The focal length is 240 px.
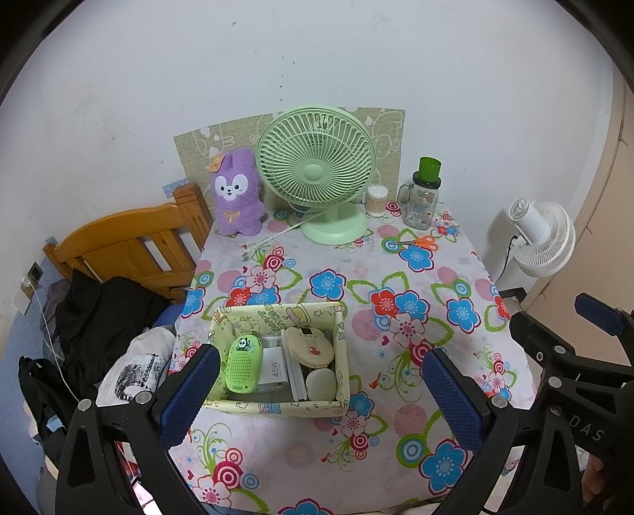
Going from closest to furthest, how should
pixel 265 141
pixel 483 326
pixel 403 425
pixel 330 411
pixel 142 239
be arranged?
1. pixel 330 411
2. pixel 403 425
3. pixel 265 141
4. pixel 483 326
5. pixel 142 239

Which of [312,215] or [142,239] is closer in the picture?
[312,215]

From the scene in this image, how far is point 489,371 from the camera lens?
13.47 inches

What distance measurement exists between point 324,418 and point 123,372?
58.1cm

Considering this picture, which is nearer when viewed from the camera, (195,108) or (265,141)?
(265,141)

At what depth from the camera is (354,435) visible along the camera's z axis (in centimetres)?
30.9

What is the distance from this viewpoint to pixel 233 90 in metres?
0.416

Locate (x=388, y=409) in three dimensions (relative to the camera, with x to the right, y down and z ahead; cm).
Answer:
(10.8, 20.9, 33.1)

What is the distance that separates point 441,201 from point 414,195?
23.8 centimetres

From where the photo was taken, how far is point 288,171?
0.399 metres

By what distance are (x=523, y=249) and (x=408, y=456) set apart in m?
0.773

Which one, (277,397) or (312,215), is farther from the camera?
(312,215)

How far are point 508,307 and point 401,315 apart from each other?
50.44 inches

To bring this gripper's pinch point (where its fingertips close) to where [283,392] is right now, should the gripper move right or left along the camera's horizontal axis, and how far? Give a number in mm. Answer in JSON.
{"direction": "left", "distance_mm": 54}

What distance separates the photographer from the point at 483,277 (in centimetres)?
48.0

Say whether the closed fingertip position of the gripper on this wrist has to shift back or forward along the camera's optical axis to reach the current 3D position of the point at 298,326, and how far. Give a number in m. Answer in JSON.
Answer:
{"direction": "forward", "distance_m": 0.258}

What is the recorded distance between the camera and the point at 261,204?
595 millimetres

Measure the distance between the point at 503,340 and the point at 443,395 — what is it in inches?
17.25

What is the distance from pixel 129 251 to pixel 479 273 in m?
1.105

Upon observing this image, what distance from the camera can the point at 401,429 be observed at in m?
0.307

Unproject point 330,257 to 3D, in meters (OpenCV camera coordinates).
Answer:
(0.026, -0.043, 0.550)

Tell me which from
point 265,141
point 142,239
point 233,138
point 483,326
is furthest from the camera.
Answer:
point 142,239

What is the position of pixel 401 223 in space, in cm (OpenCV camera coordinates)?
(22.2, -14.2, 61.7)

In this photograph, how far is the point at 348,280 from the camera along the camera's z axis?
19.86 inches

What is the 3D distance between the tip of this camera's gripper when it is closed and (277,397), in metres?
0.265

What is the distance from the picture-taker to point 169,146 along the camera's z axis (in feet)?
1.614

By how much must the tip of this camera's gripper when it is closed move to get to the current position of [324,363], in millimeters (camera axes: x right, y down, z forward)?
(7, 89, 200)
